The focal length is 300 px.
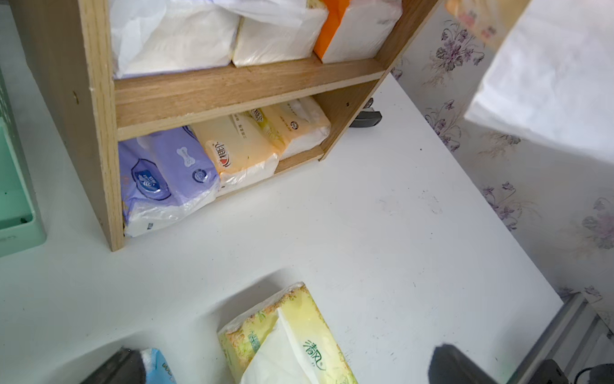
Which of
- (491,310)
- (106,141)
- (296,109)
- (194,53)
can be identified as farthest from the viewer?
(491,310)

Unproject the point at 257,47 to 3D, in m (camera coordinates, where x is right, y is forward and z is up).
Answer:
(-0.042, 0.248, 0.112)

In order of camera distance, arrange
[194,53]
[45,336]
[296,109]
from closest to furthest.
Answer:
[194,53] → [45,336] → [296,109]

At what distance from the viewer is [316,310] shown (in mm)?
312

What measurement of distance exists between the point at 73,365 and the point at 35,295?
0.068 meters

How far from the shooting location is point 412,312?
432 millimetres

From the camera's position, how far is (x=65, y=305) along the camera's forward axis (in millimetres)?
263

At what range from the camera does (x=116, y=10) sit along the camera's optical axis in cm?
14.7

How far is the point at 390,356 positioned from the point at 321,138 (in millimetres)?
282

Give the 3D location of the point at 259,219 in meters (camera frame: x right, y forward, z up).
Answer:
(-0.064, 0.396, -0.033)

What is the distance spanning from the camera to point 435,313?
45.0cm

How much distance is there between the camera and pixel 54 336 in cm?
24.9

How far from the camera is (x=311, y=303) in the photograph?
31.3cm

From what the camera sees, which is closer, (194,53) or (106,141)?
(106,141)

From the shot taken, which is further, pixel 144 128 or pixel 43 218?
pixel 43 218

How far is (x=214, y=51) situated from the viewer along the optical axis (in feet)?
0.733

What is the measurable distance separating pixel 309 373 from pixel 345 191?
0.887 feet

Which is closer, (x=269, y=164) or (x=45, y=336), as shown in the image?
(x=45, y=336)

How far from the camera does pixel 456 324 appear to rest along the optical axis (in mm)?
458

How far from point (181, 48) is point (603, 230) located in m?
0.768

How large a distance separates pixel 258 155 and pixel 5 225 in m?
0.253

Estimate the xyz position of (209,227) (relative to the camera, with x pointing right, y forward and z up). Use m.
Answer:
(-0.119, 0.360, -0.040)

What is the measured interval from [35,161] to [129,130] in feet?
0.705
